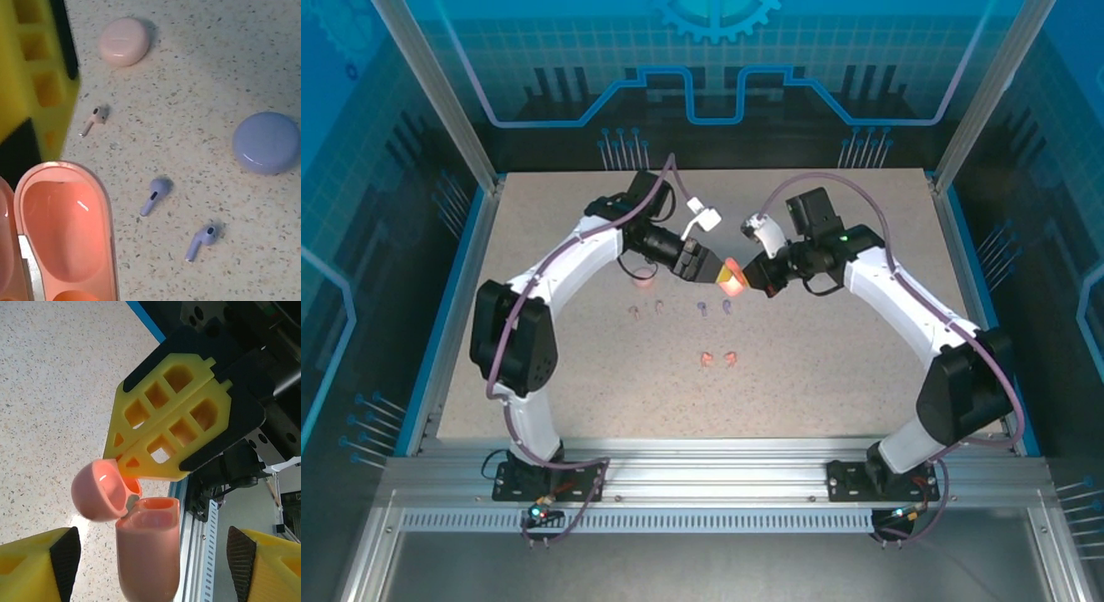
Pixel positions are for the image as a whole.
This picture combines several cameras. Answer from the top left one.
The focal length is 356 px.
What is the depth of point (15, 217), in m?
0.082
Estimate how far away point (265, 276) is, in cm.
25.6
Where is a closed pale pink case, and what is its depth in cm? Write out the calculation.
Pixel: (124, 41)
Endpoints: (99, 42), (149, 42)
Apparent size = 149 - 99 = 50 px
Real size ≈ 4.8 cm
Depth = focal length × real size / apparent size = 356 × 4.8 / 50 = 34.2 cm
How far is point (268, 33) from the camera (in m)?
0.308
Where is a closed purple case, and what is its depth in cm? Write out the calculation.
Pixel: (267, 142)
Endpoints: (267, 111), (267, 174)
Apparent size = 174 - 111 = 63 px
Real size ≈ 4.8 cm
Depth = focal length × real size / apparent size = 356 × 4.8 / 63 = 27.1 cm
